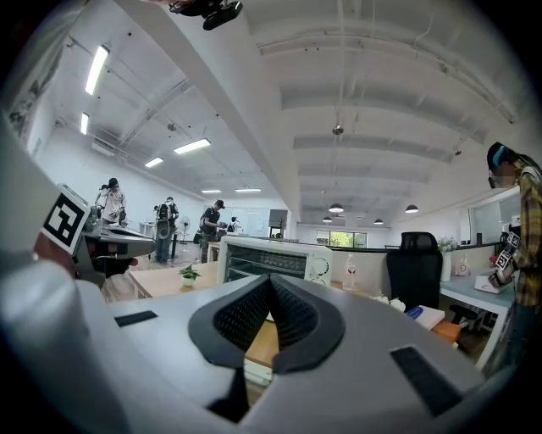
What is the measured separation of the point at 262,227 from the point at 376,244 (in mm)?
5442

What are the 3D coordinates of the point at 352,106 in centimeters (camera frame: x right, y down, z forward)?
(149.6, -198.9, 172.1)

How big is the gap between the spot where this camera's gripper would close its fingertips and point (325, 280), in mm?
322

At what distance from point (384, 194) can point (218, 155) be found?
684.3 cm

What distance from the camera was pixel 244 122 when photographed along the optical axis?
1.138 meters

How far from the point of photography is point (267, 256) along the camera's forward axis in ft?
1.469

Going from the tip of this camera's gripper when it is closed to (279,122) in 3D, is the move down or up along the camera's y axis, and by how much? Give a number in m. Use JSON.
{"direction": "up", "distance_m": 1.962}

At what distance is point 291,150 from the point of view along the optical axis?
3.358 m

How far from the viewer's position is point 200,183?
19.657 feet

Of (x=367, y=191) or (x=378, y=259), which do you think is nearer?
(x=378, y=259)

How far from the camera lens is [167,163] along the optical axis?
413.6cm

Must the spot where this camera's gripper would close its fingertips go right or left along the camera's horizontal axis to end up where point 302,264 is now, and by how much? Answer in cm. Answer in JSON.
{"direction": "right", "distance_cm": 10.8}

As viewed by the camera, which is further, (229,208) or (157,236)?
(229,208)

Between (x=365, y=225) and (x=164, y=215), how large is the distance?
302.85 inches

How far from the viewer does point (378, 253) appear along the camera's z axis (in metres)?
0.764

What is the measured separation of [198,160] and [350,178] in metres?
5.530

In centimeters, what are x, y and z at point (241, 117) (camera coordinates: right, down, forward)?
(-29.7, -94.7, 107.1)

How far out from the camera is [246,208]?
5.970 m

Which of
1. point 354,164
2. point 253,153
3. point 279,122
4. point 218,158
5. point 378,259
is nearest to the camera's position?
point 378,259

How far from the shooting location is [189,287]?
48.4cm

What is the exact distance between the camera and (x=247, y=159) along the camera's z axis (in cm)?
409.3

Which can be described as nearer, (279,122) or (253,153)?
(253,153)

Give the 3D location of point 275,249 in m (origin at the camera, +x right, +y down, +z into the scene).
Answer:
(0.012, 0.118, 0.413)

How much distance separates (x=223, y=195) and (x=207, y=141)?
4.190 m

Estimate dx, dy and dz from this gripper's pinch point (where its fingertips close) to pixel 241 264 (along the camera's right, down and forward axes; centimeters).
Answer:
(-11.1, 14.4, 37.0)

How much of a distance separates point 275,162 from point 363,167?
3.226 metres

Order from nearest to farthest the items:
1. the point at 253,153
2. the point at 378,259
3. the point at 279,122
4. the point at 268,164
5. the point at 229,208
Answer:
the point at 378,259, the point at 253,153, the point at 268,164, the point at 279,122, the point at 229,208
